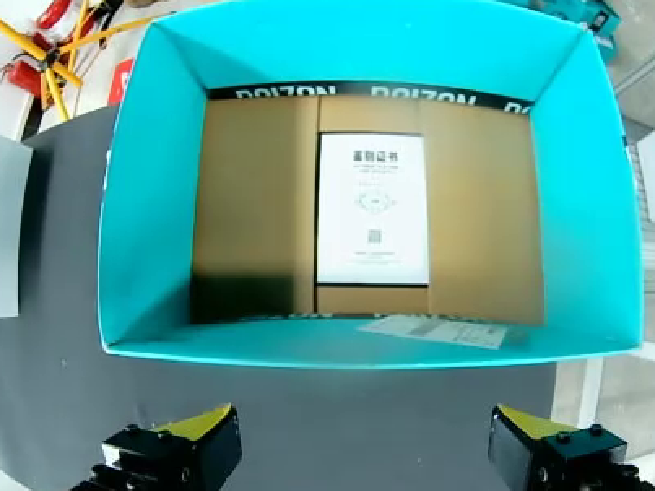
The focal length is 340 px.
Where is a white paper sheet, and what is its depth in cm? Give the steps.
Pixel: (369, 207)
Edges: (317, 209), (426, 209)
Size in pixels = 426 - 317 = 109 px
Physical size ~ 11.3 cm
Depth = focal length * physical size / size in pixels = 340 * 11.3 / 109 = 35.2 cm
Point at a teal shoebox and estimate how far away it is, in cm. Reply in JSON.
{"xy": [156, 200], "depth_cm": 26.0}
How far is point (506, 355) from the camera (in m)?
0.199
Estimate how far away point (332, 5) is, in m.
0.211
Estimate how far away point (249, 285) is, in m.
0.345
